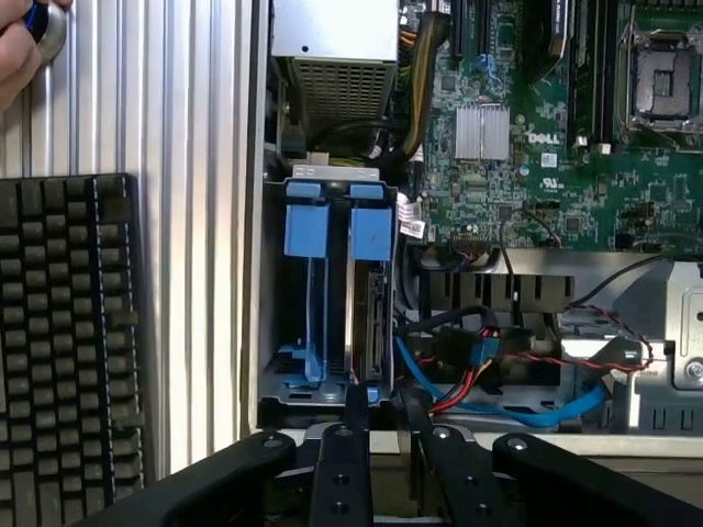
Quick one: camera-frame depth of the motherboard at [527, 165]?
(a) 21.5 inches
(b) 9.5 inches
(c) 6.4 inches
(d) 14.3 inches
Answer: d
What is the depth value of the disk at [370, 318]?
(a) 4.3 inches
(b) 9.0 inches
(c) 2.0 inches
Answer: b
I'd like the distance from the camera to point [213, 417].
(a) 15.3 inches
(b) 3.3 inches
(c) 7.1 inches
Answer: a
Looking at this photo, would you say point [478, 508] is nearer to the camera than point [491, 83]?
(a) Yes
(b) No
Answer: a
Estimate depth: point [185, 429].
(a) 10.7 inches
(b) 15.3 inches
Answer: b
